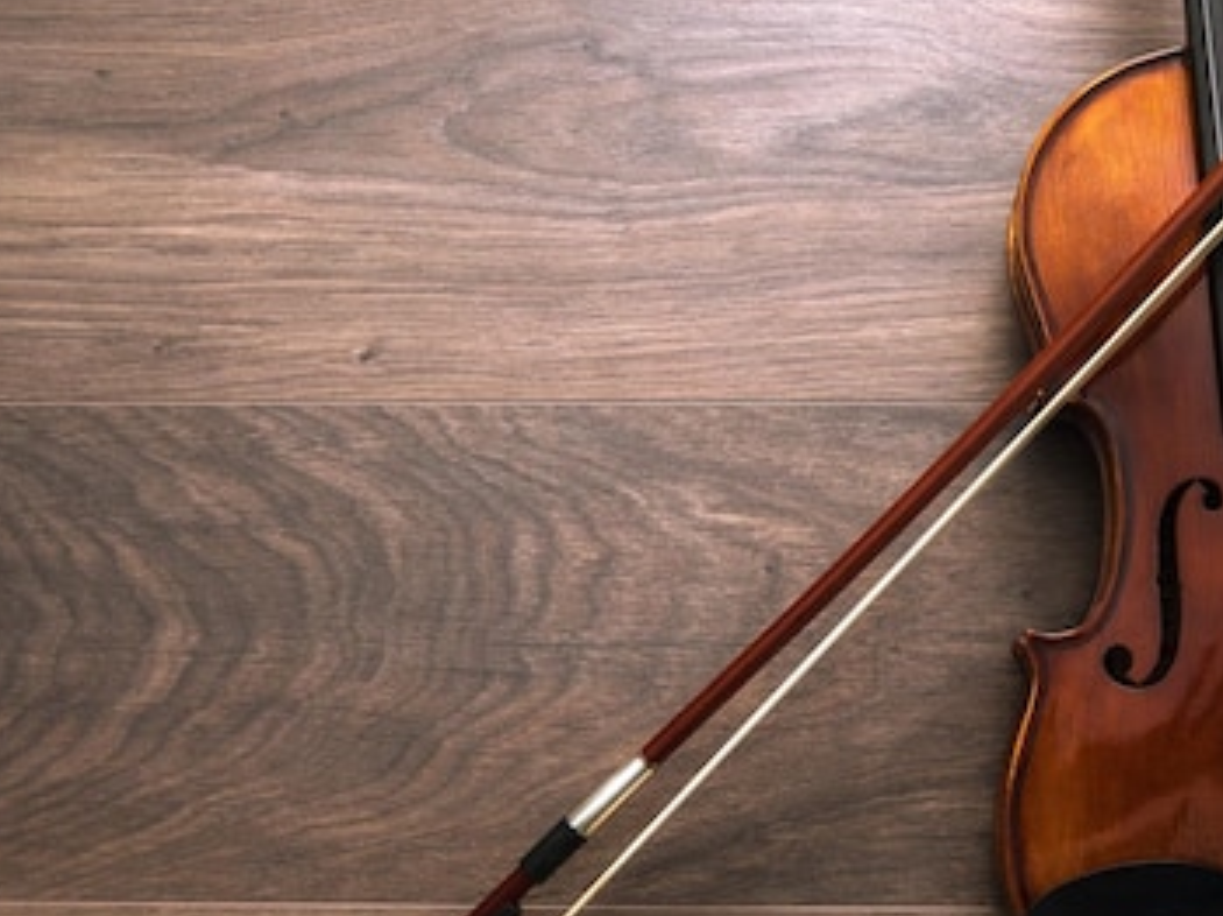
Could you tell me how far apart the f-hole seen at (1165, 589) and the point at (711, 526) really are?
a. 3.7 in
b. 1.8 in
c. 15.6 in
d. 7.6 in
d

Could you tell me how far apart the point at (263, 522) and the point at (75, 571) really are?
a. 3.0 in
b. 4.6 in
a

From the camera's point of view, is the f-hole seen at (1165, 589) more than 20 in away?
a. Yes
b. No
a

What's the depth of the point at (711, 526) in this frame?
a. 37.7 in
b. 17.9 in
a

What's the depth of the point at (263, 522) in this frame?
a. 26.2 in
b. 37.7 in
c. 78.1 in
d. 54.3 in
b

